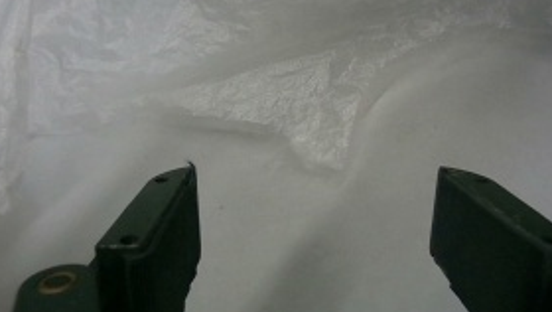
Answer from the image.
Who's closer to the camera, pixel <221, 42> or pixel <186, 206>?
Pixel <186, 206>.

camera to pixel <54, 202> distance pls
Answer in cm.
Around 16.9 centimeters.

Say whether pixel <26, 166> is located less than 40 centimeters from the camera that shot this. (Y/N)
Y.

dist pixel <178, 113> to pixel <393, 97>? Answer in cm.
Around 9.0 centimeters.

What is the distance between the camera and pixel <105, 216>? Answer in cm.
Around 16.4 centimeters.

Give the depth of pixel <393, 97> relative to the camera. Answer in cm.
Around 17.5 centimeters.

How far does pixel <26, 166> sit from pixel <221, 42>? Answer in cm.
Around 9.9 centimeters.

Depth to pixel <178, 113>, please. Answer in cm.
Around 18.2 centimeters.

